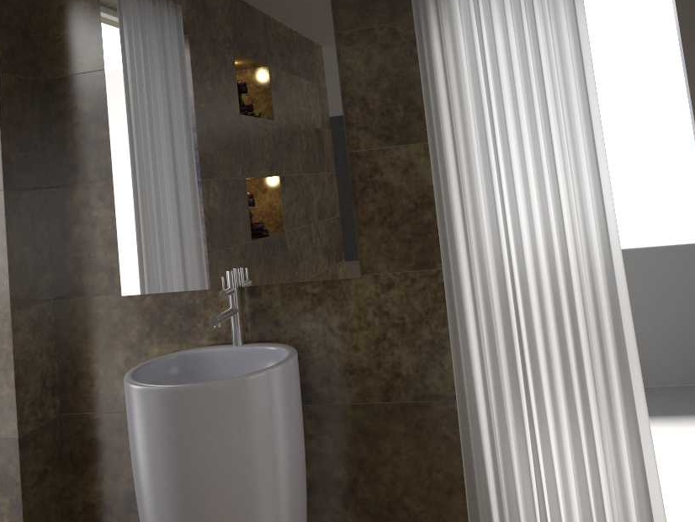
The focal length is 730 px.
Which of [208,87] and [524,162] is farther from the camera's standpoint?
[208,87]

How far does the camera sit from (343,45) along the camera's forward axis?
2.08 meters

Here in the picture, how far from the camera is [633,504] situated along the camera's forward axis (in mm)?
2057

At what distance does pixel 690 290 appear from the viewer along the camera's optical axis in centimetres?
438

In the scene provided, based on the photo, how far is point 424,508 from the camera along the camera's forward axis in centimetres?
220

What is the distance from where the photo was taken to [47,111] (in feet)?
7.65

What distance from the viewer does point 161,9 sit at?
2.19m

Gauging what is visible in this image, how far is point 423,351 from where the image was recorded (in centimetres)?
214

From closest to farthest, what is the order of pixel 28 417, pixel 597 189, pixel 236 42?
pixel 597 189, pixel 236 42, pixel 28 417

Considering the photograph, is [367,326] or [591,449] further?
[367,326]

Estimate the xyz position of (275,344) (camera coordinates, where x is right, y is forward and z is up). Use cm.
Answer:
(-21, 218, -23)

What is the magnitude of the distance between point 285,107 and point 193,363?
793 mm

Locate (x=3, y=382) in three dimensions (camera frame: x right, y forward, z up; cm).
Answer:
(-101, 224, -35)

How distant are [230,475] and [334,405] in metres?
0.44

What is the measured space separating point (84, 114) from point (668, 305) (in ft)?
11.5

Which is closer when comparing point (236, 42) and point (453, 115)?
point (453, 115)

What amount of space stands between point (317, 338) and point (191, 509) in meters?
0.56

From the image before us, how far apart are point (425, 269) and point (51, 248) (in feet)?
3.96

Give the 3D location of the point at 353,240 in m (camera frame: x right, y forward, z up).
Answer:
(0.02, 2.14, 0.06)

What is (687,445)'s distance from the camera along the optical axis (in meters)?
3.62

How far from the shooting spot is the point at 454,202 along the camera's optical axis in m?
2.06

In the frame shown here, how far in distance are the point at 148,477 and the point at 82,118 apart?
3.65 ft

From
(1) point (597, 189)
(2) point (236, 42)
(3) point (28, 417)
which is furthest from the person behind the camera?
(3) point (28, 417)
